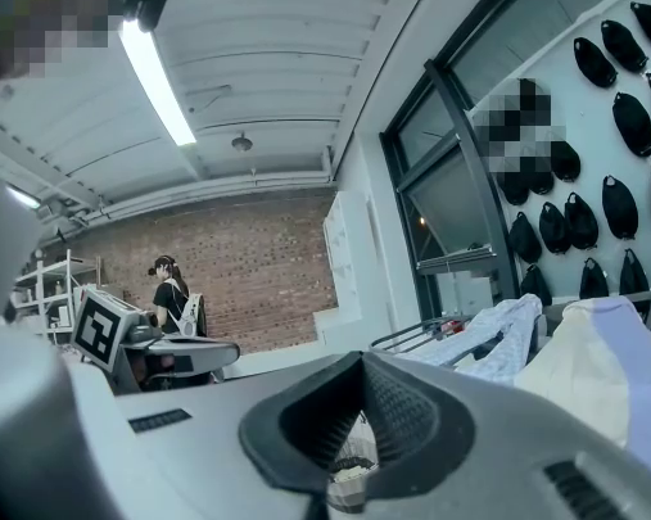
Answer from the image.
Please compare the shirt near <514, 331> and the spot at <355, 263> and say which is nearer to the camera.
The shirt near <514, 331>
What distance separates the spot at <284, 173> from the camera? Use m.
~2.38m
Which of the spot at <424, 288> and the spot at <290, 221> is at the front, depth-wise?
The spot at <424, 288>
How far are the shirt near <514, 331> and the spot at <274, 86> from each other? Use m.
~2.30m
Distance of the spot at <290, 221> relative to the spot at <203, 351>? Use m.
~2.68m
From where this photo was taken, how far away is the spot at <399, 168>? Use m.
~1.79m
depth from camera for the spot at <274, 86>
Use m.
~1.42m
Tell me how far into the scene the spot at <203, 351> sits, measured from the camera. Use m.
~0.19m
